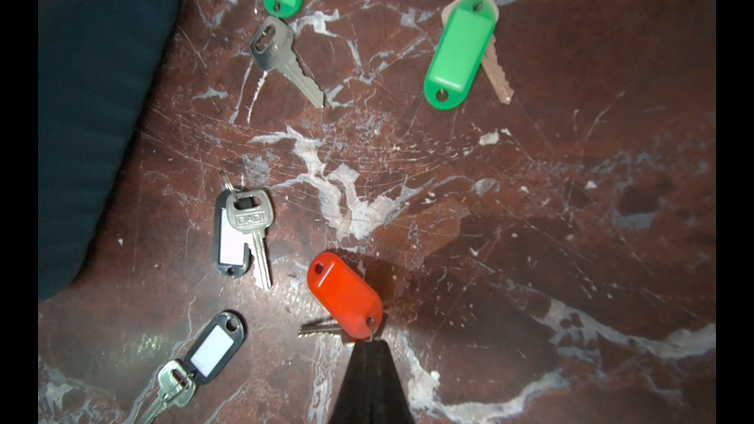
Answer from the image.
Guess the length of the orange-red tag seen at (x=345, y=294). 1.7 inches.
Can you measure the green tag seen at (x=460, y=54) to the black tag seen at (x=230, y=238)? 6.0 inches.
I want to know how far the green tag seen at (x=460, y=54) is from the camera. 4.5 inches.
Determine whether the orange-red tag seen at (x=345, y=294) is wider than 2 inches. No.
